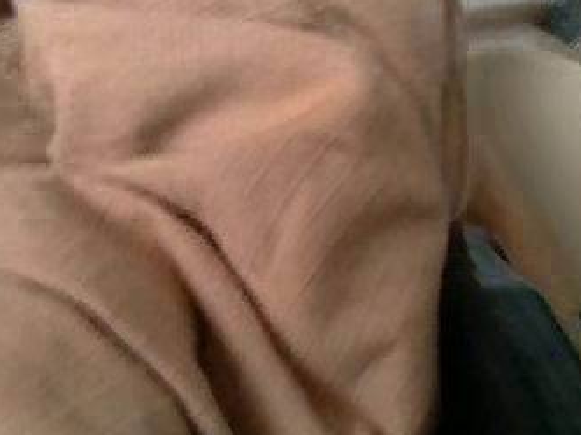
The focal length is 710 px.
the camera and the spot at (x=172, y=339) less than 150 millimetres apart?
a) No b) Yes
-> b
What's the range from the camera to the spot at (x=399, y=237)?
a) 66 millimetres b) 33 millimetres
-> a
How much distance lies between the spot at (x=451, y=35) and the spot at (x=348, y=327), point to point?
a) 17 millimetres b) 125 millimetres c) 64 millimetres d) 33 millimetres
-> d
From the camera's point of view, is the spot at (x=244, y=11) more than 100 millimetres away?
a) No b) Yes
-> a
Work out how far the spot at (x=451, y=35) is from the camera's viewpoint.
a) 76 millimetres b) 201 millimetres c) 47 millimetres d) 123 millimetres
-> a
